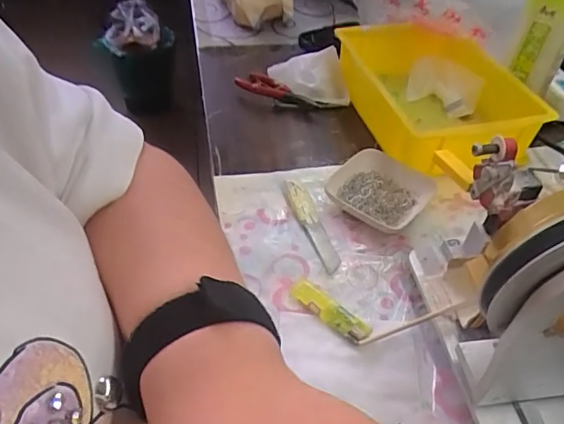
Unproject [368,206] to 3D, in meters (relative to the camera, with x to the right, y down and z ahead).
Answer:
(0.089, -0.006, 0.517)

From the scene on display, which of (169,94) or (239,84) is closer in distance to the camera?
(239,84)

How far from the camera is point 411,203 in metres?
0.535

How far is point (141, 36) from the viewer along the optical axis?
4.597ft

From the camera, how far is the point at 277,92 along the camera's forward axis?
0.648m

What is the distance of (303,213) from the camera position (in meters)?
0.515

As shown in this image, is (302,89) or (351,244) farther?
(302,89)

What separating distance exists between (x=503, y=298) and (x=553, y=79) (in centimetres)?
46.0

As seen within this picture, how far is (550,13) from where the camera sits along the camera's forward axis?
0.546 m

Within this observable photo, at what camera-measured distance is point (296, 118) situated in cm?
64.3

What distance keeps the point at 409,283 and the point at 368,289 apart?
1.52 inches

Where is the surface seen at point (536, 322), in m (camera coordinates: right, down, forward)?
(0.144, 0.063, 0.283)

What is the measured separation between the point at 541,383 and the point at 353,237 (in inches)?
8.42

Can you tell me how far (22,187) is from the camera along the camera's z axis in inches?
8.80

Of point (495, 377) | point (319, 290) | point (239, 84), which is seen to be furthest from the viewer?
point (239, 84)

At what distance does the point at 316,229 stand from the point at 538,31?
0.340 m

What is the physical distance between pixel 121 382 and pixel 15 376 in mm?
53

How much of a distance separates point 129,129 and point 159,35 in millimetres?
1293

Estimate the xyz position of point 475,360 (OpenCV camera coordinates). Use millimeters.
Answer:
(142, 108, 364)

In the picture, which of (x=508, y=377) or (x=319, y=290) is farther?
(x=319, y=290)

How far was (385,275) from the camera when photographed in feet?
1.559

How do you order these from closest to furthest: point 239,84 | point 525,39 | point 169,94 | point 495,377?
point 495,377, point 525,39, point 239,84, point 169,94

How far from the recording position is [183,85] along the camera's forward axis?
137.3 centimetres
